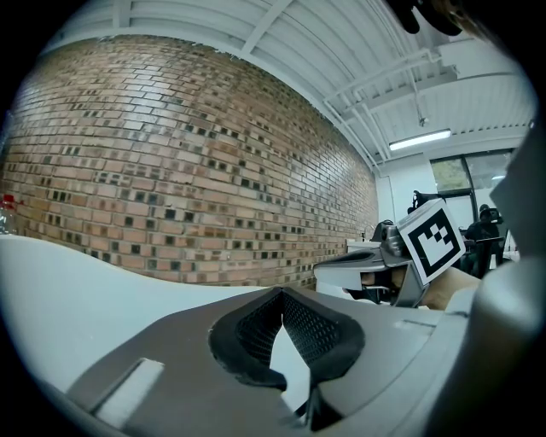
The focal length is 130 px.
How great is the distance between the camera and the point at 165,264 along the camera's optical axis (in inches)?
18.22

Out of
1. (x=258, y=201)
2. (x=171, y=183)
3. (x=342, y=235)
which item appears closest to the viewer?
(x=171, y=183)

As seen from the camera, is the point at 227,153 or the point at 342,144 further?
the point at 342,144

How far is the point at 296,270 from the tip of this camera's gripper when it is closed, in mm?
880

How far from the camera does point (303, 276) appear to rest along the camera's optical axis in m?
0.95

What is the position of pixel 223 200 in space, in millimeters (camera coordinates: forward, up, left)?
(646, 98, 271)

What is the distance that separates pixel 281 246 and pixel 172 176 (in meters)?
0.74

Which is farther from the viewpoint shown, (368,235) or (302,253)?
(368,235)

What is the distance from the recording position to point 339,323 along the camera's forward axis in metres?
0.05

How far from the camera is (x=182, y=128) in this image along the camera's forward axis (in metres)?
0.51

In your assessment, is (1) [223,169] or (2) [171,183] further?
(1) [223,169]

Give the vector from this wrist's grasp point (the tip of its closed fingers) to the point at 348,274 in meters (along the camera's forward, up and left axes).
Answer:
(0.038, -0.019, -0.087)

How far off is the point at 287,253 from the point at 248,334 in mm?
836

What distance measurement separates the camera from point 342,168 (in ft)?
4.89

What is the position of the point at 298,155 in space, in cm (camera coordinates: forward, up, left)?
(100.4, 52.7, -18.8)

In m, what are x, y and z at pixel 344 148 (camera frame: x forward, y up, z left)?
(1.628, 1.044, -1.010)

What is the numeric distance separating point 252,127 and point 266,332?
0.99m

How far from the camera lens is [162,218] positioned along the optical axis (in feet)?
1.55

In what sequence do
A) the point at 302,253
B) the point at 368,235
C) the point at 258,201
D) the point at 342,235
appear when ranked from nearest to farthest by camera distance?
1. the point at 258,201
2. the point at 302,253
3. the point at 342,235
4. the point at 368,235

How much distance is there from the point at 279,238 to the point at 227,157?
0.59 metres

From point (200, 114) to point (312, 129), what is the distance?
1.09 m

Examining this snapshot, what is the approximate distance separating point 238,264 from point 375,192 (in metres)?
3.25

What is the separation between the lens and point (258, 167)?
2.556 feet

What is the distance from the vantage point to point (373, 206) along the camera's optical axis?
225.4 cm

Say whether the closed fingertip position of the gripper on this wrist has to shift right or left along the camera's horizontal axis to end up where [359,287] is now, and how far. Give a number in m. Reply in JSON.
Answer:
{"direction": "right", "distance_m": 0.099}

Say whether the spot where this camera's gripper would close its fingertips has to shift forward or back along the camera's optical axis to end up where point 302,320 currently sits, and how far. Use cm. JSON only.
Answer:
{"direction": "back", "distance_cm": 3.8}

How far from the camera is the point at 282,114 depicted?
93.7cm
